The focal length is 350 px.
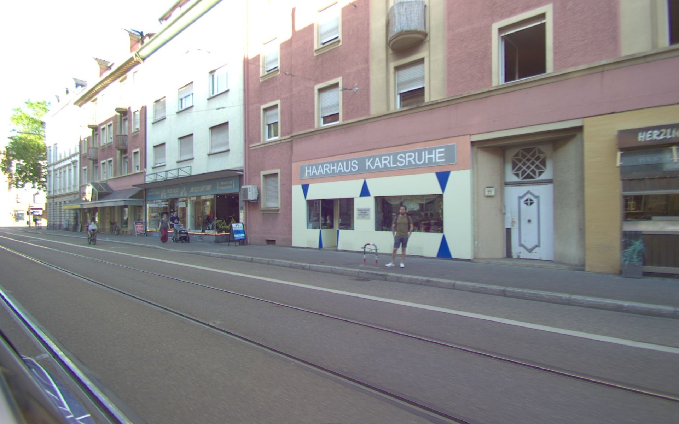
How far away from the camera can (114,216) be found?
3221cm

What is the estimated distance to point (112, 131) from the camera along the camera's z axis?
31.7 m

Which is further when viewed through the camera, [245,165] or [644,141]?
[245,165]

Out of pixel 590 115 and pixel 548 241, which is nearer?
pixel 590 115

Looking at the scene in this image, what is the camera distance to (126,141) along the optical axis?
2987 cm

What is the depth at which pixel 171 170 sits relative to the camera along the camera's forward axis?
2386 centimetres

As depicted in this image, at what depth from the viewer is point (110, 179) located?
32.7 meters

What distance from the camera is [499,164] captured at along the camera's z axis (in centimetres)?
1051

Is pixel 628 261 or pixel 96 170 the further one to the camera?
pixel 96 170

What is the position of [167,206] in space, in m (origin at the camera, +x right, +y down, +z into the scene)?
(-13.11, -0.30, 27.81)

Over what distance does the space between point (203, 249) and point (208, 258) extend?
3.91 meters

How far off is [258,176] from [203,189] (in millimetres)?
5203

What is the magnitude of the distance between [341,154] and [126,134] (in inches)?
1001

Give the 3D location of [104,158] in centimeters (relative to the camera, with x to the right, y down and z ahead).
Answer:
(-2165, -479, 3328)

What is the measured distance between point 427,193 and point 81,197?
40.5m

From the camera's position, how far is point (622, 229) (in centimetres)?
821

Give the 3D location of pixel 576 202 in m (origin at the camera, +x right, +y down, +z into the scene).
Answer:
(6.23, -0.20, 9.07)

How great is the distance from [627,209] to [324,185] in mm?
9589

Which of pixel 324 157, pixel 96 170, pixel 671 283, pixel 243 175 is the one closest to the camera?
pixel 671 283

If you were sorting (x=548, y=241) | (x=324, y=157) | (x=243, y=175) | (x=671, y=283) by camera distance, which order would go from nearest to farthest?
(x=671, y=283) < (x=548, y=241) < (x=324, y=157) < (x=243, y=175)

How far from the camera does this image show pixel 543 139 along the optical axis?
9.71 m

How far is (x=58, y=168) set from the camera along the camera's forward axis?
4550 centimetres

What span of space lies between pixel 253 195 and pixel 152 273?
7.90 metres
